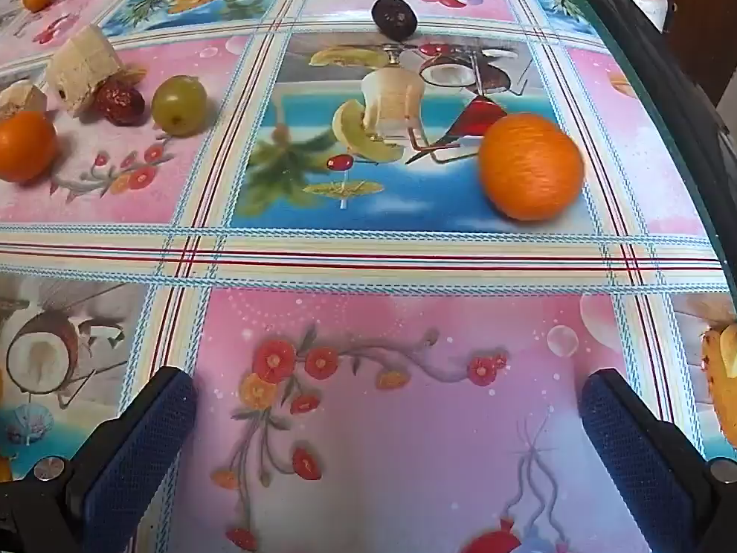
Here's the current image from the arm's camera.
Q: Let's figure out how wide the orange located at (x=530, y=167) is.
A: About 3.3 cm
Q: How far from the camera would you say the dark round fruit located at (x=394, y=15) is?
A: About 20.5 cm
